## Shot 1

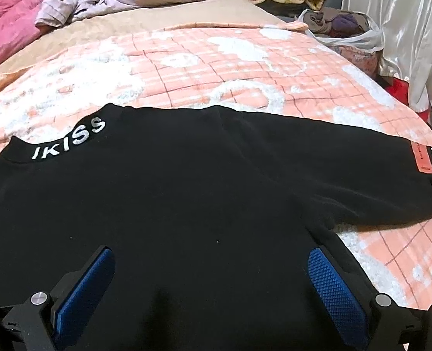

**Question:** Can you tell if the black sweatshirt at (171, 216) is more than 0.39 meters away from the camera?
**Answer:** No

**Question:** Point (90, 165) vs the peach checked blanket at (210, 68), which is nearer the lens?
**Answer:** Point (90, 165)

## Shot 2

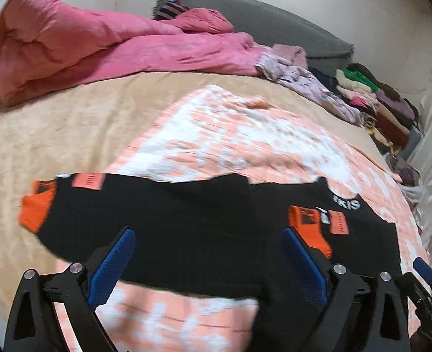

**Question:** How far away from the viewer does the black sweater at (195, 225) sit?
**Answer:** 0.209 meters

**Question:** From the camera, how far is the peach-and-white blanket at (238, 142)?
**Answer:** 0.368 meters

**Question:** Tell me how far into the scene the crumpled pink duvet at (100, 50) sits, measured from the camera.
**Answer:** 0.458 meters

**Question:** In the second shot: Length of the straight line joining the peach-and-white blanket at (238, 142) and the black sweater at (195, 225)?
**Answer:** 0.212 meters

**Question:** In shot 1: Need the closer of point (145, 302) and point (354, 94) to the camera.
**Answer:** Point (145, 302)

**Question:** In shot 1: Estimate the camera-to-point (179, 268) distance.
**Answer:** 0.155 meters

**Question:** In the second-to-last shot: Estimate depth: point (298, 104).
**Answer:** 0.299 meters

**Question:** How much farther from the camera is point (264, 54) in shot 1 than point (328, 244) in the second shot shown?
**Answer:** 0.174 meters

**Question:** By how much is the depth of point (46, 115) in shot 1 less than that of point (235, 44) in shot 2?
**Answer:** 0.565 meters

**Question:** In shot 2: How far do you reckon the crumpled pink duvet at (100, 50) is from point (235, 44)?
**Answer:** 0.684 meters

